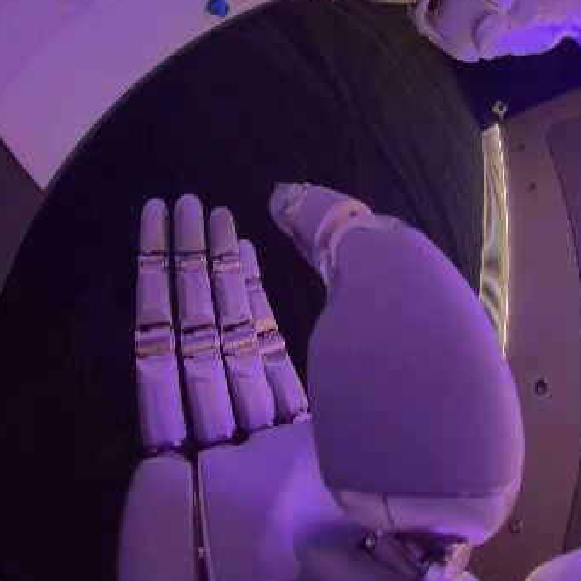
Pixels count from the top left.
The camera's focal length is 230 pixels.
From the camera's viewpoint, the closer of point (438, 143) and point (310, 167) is point (310, 167).
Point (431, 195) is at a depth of 97.6 cm.
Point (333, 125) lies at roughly 67.7 cm from the camera.
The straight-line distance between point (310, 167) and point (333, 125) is 18.8 cm.
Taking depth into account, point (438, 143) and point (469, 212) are 45.2 cm apart.
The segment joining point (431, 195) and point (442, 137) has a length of 49.3 cm.
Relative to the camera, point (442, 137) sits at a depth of 112.8 cm.
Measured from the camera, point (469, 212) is 122.1 cm away.
